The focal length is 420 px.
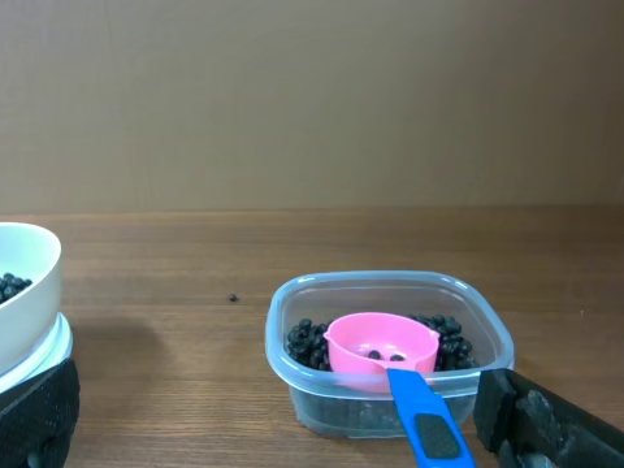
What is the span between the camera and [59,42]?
51.0 cm

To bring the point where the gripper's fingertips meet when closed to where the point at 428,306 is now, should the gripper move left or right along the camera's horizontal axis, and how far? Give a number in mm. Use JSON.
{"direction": "right", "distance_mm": 100}

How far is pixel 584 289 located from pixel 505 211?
195mm

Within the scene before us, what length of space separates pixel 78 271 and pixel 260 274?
8.38 inches

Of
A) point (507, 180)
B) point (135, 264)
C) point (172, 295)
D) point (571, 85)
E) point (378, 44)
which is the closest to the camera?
point (172, 295)

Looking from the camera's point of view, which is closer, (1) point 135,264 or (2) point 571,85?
(1) point 135,264

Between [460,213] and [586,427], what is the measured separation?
58.2 cm

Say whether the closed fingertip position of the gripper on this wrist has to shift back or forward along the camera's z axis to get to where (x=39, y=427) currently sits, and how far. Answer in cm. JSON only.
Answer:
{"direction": "back", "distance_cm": 1.8}

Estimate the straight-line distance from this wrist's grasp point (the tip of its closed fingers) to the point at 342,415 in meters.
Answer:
0.196

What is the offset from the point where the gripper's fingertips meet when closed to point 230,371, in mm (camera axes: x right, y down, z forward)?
(-61, 79, 250)

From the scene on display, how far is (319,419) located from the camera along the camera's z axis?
28.0cm

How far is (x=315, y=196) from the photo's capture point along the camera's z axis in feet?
2.065

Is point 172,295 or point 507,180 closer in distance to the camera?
point 172,295

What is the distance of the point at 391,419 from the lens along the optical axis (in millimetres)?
273

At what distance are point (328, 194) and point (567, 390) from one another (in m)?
0.385

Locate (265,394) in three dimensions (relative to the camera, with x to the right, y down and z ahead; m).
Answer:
(-0.036, 0.124, 0.325)

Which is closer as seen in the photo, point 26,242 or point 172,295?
point 26,242

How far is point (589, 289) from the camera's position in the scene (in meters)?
0.463

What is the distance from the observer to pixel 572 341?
1.276ft

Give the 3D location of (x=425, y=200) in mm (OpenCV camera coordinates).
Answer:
(169, -50, 644)

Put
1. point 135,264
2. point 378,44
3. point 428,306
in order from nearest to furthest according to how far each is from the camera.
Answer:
point 428,306
point 135,264
point 378,44

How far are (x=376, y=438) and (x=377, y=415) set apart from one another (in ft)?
0.115

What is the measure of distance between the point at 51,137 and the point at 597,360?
0.678m

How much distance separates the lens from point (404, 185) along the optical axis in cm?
63.1

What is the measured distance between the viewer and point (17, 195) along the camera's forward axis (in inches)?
23.48

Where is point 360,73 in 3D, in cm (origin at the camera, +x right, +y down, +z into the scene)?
(6.3, -21.0, 55.4)

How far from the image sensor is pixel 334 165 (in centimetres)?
61.0
